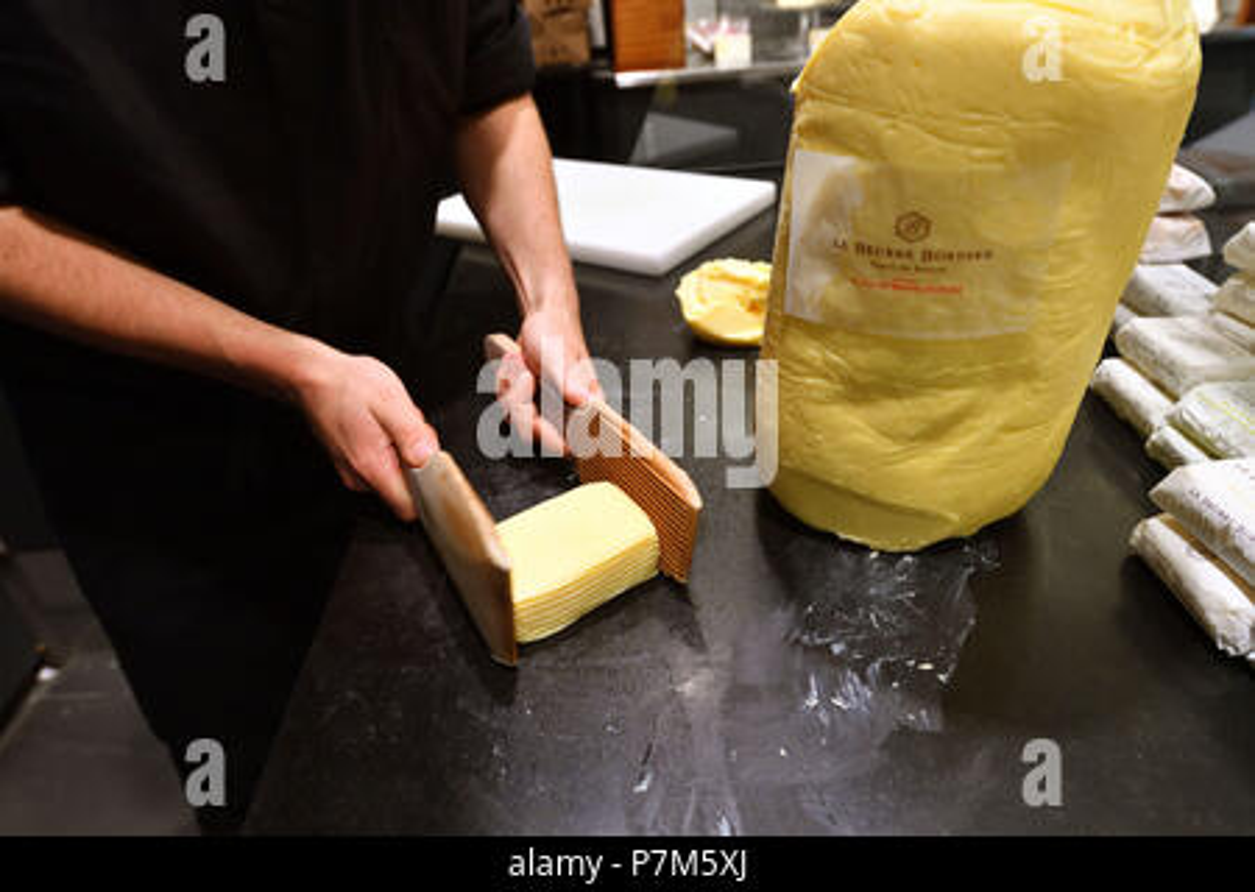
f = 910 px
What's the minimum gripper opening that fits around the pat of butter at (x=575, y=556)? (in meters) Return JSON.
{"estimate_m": 0.09}
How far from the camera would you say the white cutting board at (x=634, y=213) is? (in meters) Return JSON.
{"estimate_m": 1.27}
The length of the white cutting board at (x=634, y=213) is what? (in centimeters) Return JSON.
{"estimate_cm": 47}
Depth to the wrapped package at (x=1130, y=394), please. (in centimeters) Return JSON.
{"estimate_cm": 83}
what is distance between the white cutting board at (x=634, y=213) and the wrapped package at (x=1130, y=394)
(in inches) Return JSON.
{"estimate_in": 27}
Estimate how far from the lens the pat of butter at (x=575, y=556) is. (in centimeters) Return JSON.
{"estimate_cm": 67}
